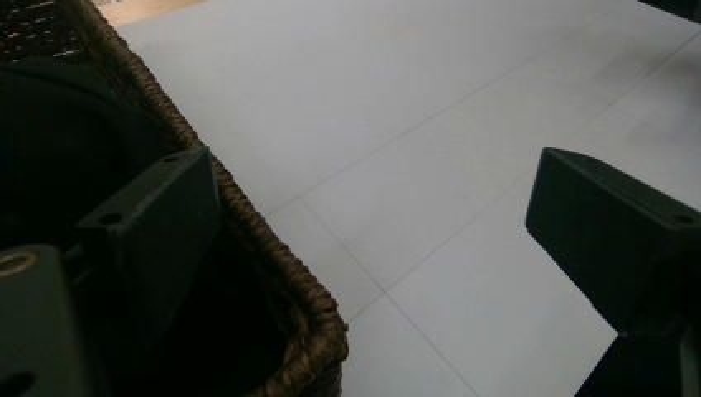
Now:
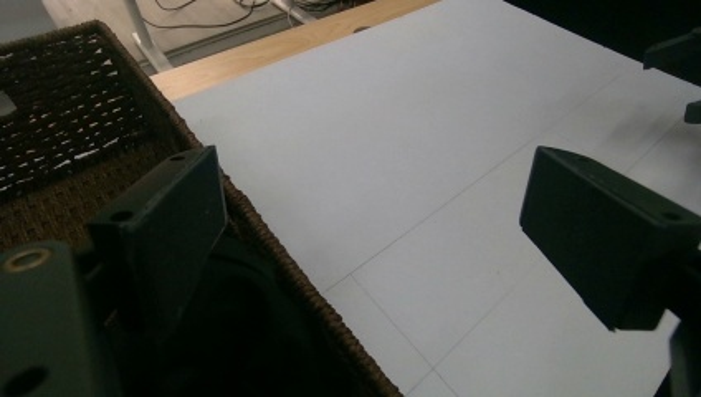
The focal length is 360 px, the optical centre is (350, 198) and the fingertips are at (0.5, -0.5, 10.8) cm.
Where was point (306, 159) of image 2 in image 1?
[262, 85]
